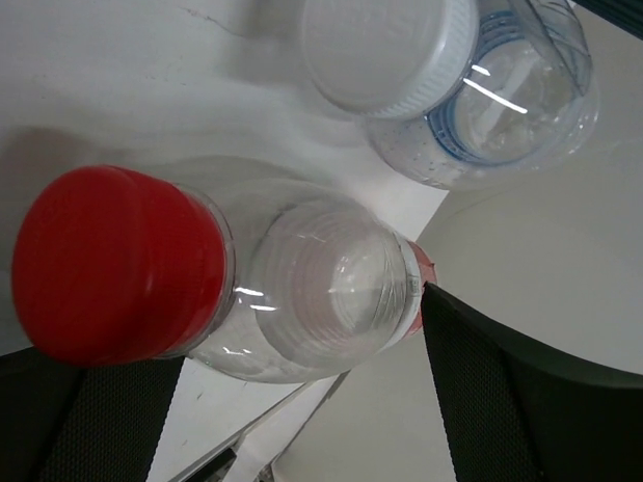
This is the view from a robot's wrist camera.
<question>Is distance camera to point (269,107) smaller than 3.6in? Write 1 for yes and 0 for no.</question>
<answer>0</answer>
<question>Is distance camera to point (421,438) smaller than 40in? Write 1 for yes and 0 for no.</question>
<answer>1</answer>
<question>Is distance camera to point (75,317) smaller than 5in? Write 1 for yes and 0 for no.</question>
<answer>1</answer>
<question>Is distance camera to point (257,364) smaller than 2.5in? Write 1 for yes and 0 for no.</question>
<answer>0</answer>
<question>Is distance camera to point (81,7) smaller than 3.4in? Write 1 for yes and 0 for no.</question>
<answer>1</answer>
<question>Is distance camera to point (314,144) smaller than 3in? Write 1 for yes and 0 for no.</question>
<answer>0</answer>
